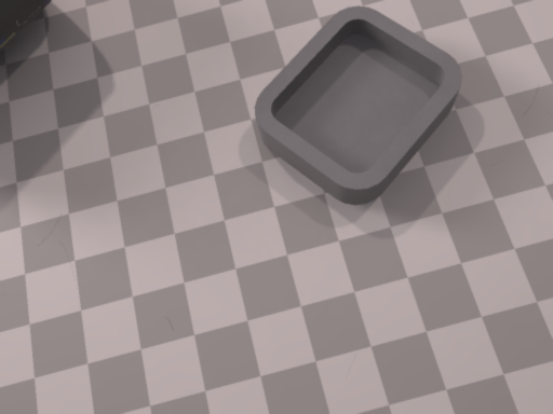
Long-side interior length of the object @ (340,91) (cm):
6.5
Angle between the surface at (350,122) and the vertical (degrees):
90
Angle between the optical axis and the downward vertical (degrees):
21
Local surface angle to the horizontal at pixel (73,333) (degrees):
0
